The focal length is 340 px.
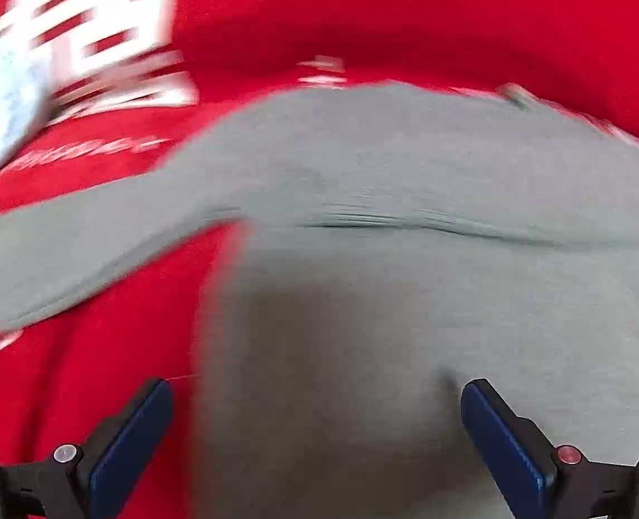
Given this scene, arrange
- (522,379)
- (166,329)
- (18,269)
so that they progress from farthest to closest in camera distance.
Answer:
(18,269) → (166,329) → (522,379)

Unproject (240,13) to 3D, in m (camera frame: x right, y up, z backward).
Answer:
(-0.084, 0.270, -0.298)

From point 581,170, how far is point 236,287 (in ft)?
0.89

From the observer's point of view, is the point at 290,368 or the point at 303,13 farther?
the point at 303,13

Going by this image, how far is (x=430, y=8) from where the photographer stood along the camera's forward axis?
28.0cm

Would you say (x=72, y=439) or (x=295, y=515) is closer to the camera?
(x=295, y=515)

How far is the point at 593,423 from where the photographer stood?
101 millimetres

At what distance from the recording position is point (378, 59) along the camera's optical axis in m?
0.35

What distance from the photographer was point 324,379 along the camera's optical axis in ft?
0.40

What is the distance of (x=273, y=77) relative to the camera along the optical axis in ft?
1.23

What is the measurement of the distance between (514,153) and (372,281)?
17.1 centimetres

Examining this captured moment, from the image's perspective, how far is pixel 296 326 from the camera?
136 mm

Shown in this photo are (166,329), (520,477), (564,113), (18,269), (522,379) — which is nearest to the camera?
(520,477)

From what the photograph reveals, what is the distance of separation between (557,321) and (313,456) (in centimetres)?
12.3

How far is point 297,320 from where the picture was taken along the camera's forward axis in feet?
0.45

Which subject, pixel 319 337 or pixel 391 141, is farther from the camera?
pixel 391 141

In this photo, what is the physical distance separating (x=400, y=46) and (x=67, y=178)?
0.37 m

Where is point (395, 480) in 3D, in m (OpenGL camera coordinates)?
(0.027, -0.076, -0.100)

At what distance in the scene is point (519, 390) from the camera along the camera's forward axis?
0.377 feet

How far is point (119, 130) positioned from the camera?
0.33 m

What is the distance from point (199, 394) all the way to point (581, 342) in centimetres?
17.0

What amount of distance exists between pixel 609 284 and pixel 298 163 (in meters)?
0.20

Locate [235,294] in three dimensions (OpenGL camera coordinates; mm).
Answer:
(-36, -15, -143)
